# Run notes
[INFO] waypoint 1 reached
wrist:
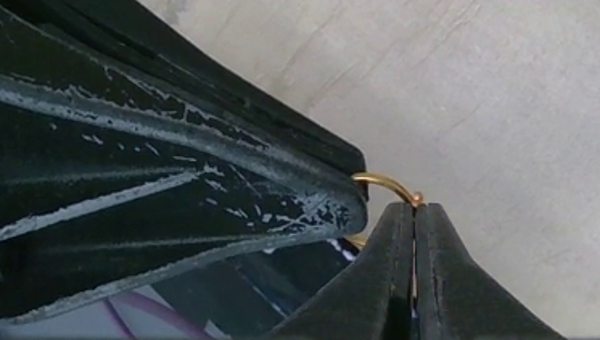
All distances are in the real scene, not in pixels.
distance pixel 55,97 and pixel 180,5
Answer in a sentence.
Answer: From pixel 55,97 to pixel 180,5 it is 292 mm.
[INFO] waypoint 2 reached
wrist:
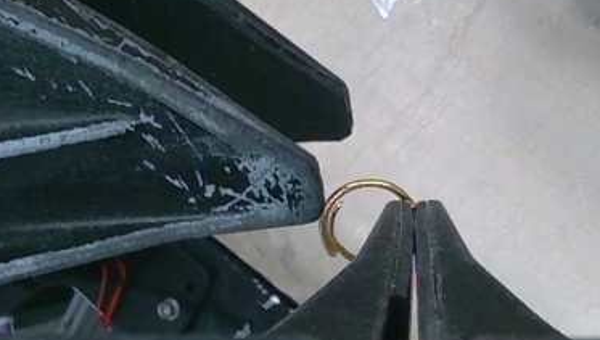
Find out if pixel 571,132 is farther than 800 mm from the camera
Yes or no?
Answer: No
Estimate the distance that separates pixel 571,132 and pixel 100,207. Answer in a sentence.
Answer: The segment joining pixel 571,132 and pixel 100,207 has a length of 269 mm.
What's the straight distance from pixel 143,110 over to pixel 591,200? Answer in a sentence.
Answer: Pixel 143,110 and pixel 591,200 sit about 273 mm from each other.
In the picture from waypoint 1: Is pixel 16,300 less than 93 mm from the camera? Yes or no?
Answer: No
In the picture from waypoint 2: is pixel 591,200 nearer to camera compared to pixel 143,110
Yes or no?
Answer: No
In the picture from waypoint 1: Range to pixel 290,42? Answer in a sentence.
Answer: The depth of pixel 290,42 is 355 mm.
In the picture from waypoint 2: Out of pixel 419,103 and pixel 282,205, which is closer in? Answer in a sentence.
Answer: Of pixel 419,103 and pixel 282,205, nearest the camera position is pixel 282,205.
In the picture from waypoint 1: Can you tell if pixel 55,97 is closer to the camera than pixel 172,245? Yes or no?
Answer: Yes
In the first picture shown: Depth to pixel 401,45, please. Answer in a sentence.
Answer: The estimated depth of pixel 401,45 from the camera is 314 mm.
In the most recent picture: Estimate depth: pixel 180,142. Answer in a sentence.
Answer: The camera is separated from pixel 180,142 by 129 mm.
